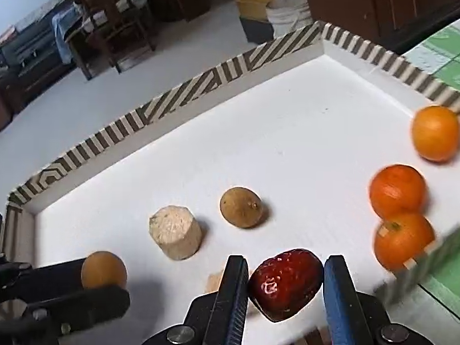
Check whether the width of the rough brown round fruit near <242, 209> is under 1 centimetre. No.
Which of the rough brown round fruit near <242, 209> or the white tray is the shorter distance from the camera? The rough brown round fruit.
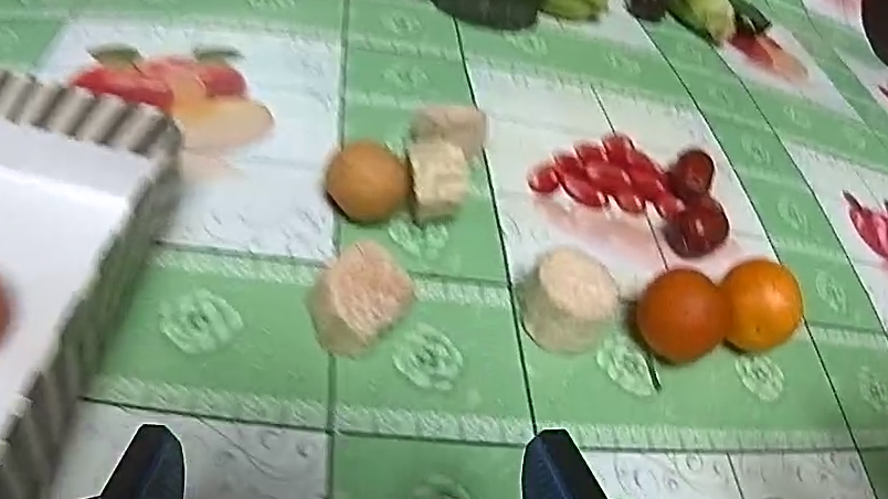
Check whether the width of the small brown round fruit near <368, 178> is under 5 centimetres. Yes.
